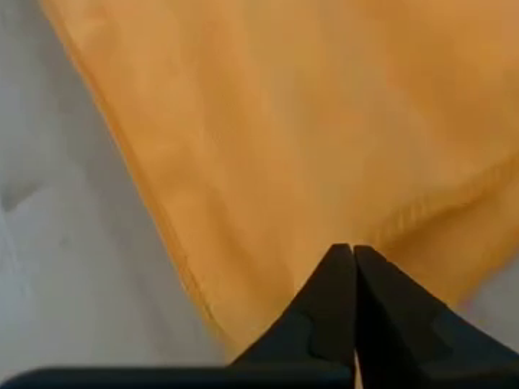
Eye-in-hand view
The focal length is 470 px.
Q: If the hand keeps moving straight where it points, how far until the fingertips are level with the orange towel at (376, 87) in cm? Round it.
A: It's 7 cm.
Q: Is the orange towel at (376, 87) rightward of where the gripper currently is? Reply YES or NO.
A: YES
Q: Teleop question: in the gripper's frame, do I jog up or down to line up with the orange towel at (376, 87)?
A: It's up.
